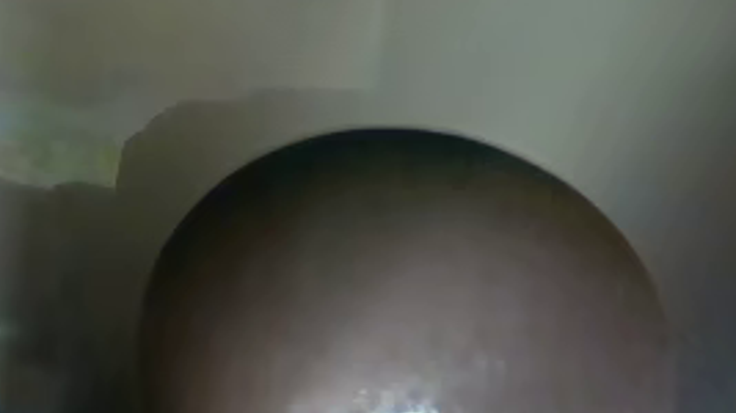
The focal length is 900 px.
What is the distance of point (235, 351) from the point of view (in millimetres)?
79

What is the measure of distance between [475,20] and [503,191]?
1.4 cm

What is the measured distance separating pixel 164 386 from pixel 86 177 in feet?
0.064

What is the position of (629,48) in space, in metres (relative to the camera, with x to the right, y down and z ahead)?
(0.020, -0.012, 0.068)

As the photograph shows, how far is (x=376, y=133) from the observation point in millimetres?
73

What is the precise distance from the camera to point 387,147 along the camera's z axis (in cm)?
7.3

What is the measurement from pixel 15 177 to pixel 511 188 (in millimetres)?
42

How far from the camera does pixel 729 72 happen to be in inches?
2.66

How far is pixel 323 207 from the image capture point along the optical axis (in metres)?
0.075

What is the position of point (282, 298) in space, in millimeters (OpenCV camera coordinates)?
(-7, 8, 78)

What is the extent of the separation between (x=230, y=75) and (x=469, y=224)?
0.022 meters

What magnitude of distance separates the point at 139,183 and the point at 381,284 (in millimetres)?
22

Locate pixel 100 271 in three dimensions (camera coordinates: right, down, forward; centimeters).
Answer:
(-2.3, 0.6, 7.9)

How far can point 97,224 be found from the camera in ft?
0.257

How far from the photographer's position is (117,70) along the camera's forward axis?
0.075 metres

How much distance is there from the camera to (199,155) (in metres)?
0.075

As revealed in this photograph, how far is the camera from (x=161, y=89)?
74 millimetres
